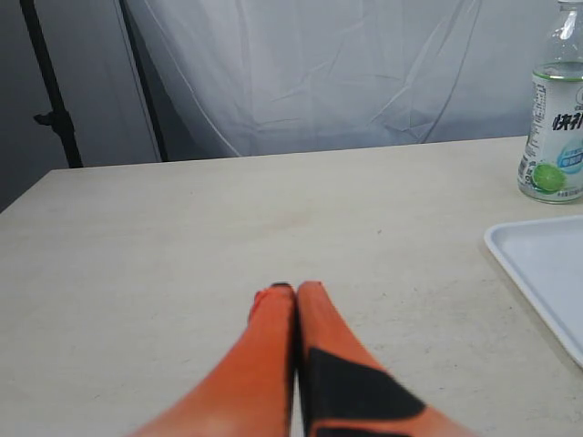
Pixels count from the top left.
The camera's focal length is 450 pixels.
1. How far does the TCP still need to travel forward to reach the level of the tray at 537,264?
approx. 11.2 in
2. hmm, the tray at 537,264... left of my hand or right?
right
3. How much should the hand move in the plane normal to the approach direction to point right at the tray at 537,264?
right: 9.3 in and down: 5.5 in
